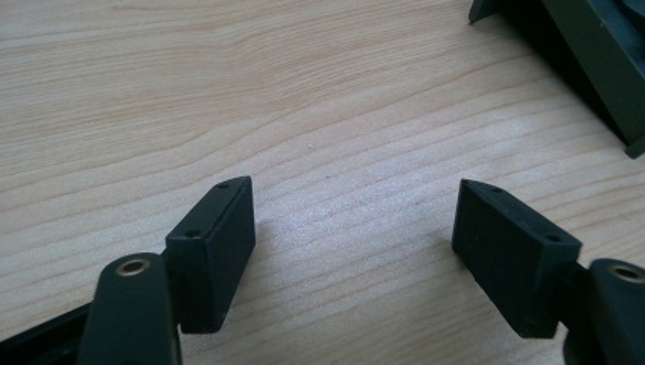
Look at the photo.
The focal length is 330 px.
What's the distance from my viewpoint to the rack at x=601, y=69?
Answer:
12.3 centimeters from the camera.
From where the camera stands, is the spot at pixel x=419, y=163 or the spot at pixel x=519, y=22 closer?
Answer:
The spot at pixel x=419, y=163, it seems.
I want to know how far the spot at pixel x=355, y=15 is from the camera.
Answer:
Its depth is about 16.6 centimeters.
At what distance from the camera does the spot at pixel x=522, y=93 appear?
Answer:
Its depth is about 14.2 centimeters.
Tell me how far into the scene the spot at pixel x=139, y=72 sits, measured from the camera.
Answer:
Maybe 14.7 centimeters.
